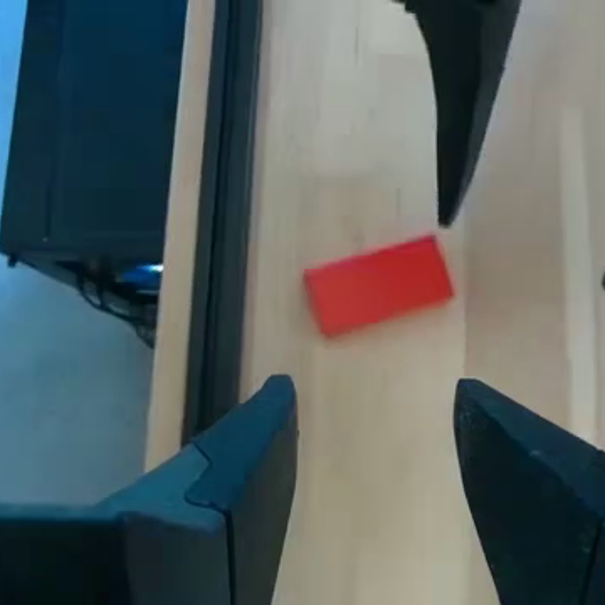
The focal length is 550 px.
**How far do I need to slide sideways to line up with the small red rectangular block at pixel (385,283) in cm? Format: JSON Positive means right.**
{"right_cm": 1.3}

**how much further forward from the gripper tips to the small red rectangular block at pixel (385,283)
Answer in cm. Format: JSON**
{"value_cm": 12.7}

